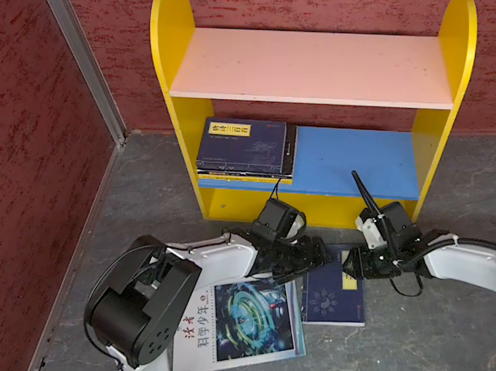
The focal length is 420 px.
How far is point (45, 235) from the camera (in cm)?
92.7
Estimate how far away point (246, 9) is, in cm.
97.8
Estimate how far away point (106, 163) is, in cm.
122.1
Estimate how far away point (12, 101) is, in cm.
81.7
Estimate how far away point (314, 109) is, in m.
1.23
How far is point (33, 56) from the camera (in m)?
0.89
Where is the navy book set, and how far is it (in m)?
(239, 147), 0.949 m
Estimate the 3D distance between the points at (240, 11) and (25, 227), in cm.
65.4
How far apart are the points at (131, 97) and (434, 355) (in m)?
1.00
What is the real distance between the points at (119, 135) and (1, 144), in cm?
48.3
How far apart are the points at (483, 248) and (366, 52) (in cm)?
42.5
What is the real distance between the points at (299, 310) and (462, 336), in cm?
34.1
